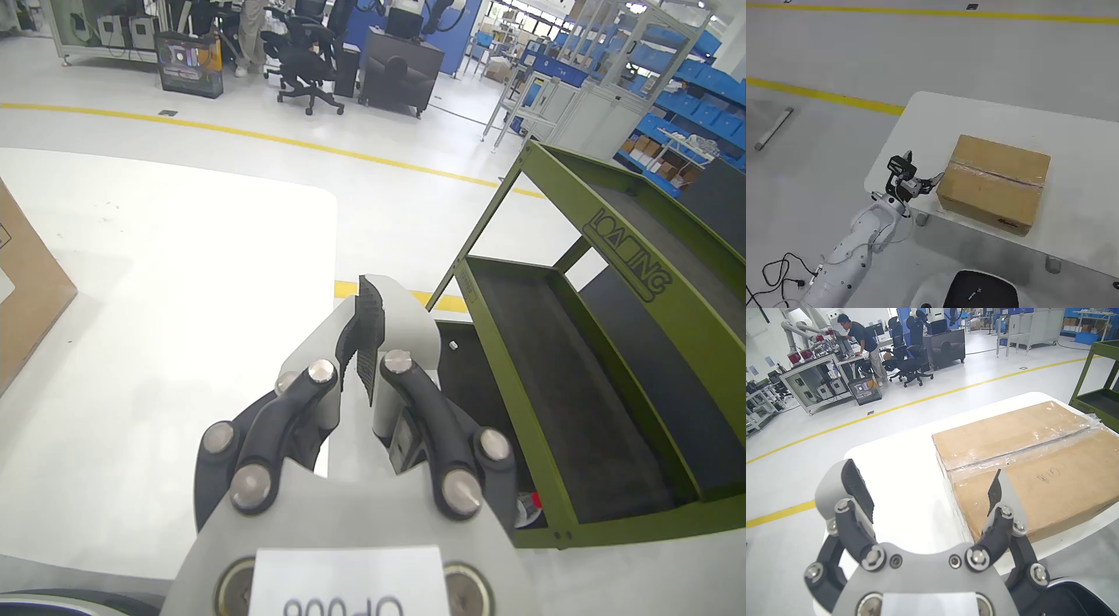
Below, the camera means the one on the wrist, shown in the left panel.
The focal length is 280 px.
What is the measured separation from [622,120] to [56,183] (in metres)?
5.33

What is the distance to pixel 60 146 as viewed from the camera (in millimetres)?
1601

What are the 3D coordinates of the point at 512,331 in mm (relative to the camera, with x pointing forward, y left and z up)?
(725, -401, -72)

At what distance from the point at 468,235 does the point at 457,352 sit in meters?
1.17

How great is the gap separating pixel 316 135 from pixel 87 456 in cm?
274.6

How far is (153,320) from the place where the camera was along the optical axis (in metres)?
0.34

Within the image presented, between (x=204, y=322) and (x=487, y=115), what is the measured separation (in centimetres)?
544.3

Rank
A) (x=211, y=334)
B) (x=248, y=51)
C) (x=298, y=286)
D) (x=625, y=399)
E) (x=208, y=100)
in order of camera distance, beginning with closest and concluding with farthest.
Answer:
(x=211, y=334), (x=298, y=286), (x=625, y=399), (x=208, y=100), (x=248, y=51)

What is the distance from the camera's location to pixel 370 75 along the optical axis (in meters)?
3.04

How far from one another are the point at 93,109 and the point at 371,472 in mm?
3081

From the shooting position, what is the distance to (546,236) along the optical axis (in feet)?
7.17

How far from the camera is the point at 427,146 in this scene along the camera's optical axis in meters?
2.86

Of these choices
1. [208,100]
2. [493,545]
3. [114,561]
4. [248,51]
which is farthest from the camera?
[248,51]

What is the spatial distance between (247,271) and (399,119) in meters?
3.56

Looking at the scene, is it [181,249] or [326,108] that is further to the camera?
[326,108]

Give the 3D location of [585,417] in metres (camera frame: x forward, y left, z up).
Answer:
(0.602, -0.511, -0.252)

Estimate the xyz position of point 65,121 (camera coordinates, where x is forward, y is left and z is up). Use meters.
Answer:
(1.788, 2.094, 1.318)

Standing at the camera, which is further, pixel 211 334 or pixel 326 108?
pixel 326 108

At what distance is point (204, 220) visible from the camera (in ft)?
1.54

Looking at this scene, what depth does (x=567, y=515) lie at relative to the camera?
422mm

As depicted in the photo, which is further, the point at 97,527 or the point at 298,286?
the point at 298,286

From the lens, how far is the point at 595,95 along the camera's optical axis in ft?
9.85

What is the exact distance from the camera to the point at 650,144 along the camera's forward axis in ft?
12.28
